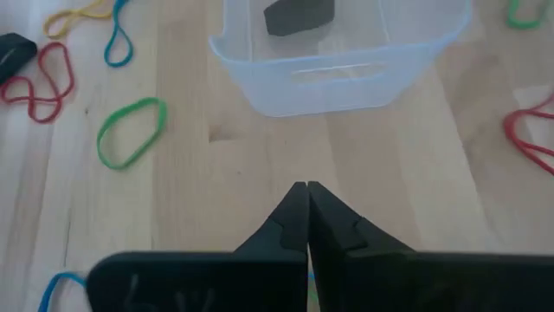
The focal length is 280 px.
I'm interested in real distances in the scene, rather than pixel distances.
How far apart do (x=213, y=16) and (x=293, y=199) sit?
0.769ft

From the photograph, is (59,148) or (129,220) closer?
(129,220)

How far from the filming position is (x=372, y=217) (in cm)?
19.2

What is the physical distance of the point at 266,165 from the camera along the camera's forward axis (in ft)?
0.69

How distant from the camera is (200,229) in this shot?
0.20 m

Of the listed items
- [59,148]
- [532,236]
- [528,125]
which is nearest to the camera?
[532,236]

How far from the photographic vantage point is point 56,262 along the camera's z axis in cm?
20.5

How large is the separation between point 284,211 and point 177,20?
10.01 inches

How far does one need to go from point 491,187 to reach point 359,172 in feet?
0.29

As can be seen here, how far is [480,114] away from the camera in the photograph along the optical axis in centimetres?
20.7

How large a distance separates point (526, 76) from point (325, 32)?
158 millimetres

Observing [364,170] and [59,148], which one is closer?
[364,170]

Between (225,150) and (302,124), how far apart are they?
63 mm

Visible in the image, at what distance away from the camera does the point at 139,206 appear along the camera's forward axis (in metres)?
0.21

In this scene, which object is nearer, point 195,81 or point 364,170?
point 364,170

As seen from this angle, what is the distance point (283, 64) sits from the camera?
5.82 inches

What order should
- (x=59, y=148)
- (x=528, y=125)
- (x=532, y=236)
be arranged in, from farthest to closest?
(x=59, y=148)
(x=528, y=125)
(x=532, y=236)

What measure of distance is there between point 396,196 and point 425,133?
0.175 feet

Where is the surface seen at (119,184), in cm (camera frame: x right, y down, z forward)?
(-12.3, 2.2, 22.0)

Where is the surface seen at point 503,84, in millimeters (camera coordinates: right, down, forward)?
(175, -55, 213)

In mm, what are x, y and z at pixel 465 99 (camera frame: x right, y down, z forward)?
(145, -43, 212)

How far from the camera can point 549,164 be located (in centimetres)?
19.1

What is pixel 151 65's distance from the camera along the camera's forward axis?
0.25 m
